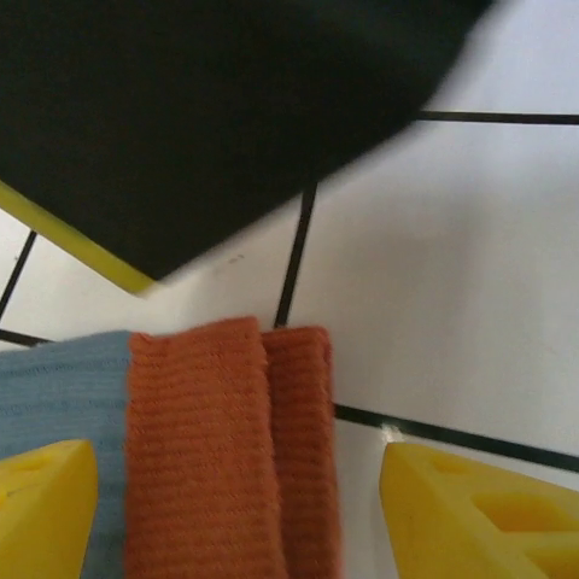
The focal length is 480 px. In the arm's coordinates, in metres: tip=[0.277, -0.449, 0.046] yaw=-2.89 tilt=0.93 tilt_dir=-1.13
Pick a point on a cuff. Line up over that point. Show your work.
Cuff: at (221, 446)
Spot straight below the gripper: (260, 475)
Offset right in the image ≈ -0.011 m
Offset up in the image ≈ 0.007 m
Image right, in the arm's axes = (cos(yaw), sin(yaw)) = (cos(-2.89), sin(-2.89)) = (-0.969, -0.249)
Image up, in the arm's axes = (-sin(yaw), cos(yaw)) = (0.249, -0.969)
Move = offset right · image right + offset up · image up = -0.011 · (-0.969, -0.249) + 0.007 · (0.249, -0.969) = (0.012, -0.004) m
Goal = tip + move = (0.277, -0.449) + (0.012, -0.004) = (0.289, -0.453) m
Distance to move = √(0.012² + (-0.004)²) = 0.013 m
Lined up before the move (within 0.02 m)? 0.013 < 0.02, so yes
